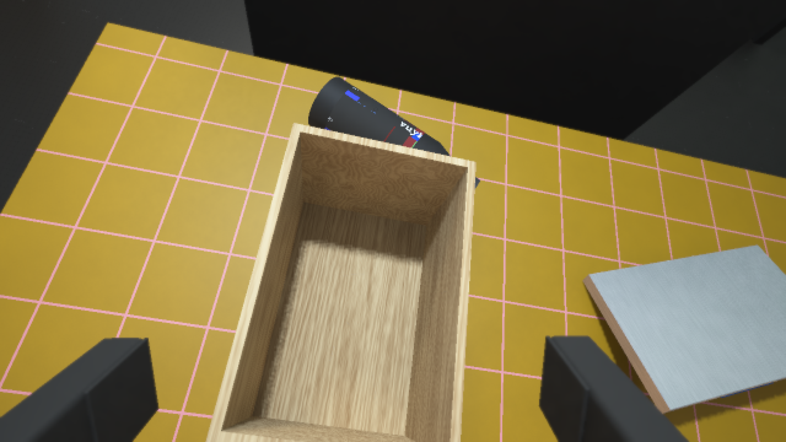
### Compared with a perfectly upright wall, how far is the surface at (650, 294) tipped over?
About 74°

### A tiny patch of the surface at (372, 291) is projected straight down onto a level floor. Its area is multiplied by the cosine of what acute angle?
About 0°

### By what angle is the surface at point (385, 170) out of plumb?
About 0°

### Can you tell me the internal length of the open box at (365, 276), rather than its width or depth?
About 6 in

